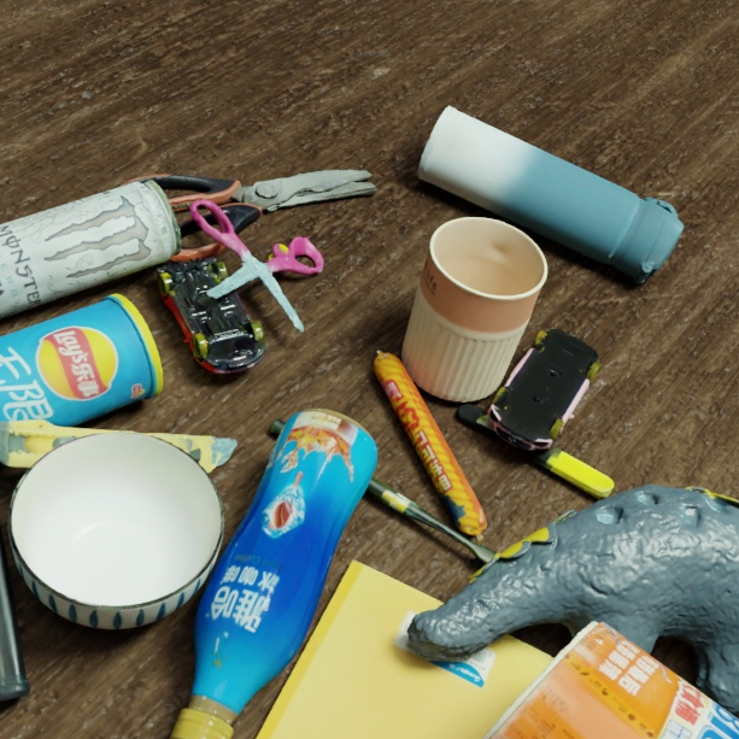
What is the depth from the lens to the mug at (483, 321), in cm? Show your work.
Opposite edges: (498, 220), (450, 402)
Real size parallel to the image plane ≈ 13.5 cm
Size in pixels = √((498 − 450)² + (402 − 220)²) = 188 px
Focal length ≈ 1110 px
Distance = focal length × real size / size in pixels = 1110 × 13.5 / 188 = 79.7 cm
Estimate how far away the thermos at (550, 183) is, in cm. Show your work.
Opposite edges: (429, 136), (671, 252)
Real size parallel to the image plane ≈ 22.2 cm
Size in pixels = √((671 − 429)² + (252 − 136)²) = 268 px
Distance = focal length × real size / size in pixels = 1110 × 22.2 / 268 = 91.9 cm
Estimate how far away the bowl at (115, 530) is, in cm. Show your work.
Opposite edges: (8, 530), (224, 530)
Real size parallel to the image plane ≈ 12.5 cm
Size in pixels = 224 − 8 = 216 px
Distance = focal length × real size / size in pixels = 1110 × 12.5 / 216 = 64.2 cm
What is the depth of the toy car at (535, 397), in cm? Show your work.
Opposite edges: (579, 339), (509, 443)
Real size parallel to the image plane ≈ 9.2 cm
Size in pixels = √((579 − 509)² + (443 − 339)²) = 125 px
Distance = focal length × real size / size in pixels = 1110 × 9.2 / 125 = 81.7 cm
